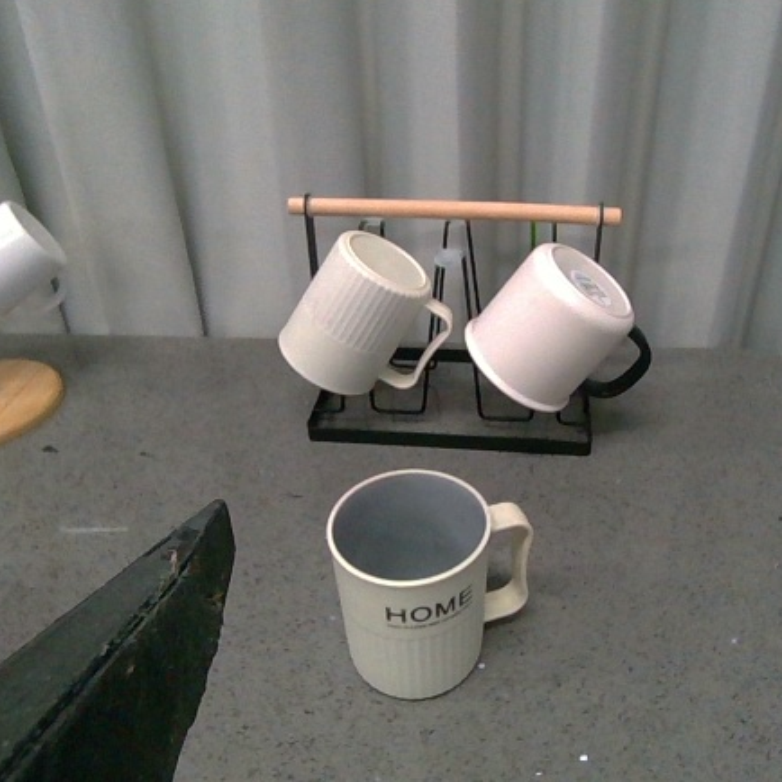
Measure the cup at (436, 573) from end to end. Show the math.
True span: about 11.6 cm
Endpoints: (416, 468), (457, 683)
Apparent span = sqrt((457 - 416)^2 + (683 - 468)^2) = 219 px
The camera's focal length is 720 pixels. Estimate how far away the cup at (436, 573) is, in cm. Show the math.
Depth = focal length * true span / apparent span = 720 * 11.6 / 219 = 38.1 cm
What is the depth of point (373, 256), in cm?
51.5
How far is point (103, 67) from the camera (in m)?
0.580
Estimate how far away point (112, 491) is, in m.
0.528
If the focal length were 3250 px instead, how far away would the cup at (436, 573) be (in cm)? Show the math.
Depth = focal length * true span / apparent span = 3250 * 11.6 / 219 = 172.1 cm
